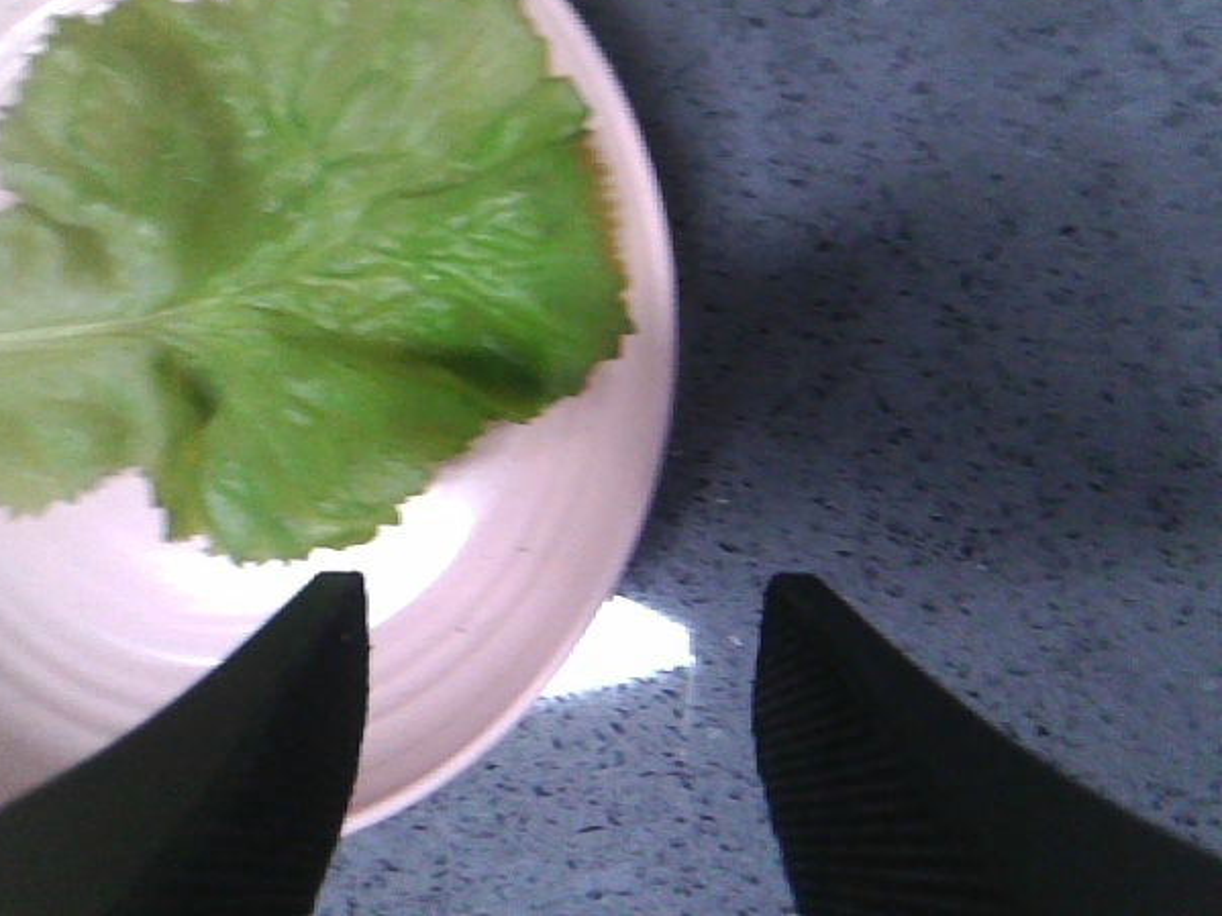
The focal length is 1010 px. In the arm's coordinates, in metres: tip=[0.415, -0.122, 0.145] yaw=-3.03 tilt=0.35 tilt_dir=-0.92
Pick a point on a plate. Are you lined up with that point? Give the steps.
Plate: pixel (64, 621)
Spot straight below the gripper: (628, 537)
Error right in the picture ≈ -0.122 m
Error up in the picture ≈ -0.028 m
Picture right, in the arm's axes = (cos(yaw), sin(yaw)) = (cos(-3.03), sin(-3.03)) = (-0.994, -0.111)
Picture up, in the arm's axes = (-sin(yaw), cos(yaw)) = (0.111, -0.994)
Move = error right · picture right + error up · picture up = -0.122 · (-0.994, -0.111) + (-0.028) · (0.111, -0.994) = (0.118, 0.041) m
Goal = tip + move = (0.415, -0.122) + (0.118, 0.041) = (0.533, -0.081) m
Distance to move = √(0.118² + 0.041²) = 0.125 m
Lined up (within 0.02 m)? 0.125 ≥ 0.02, so no
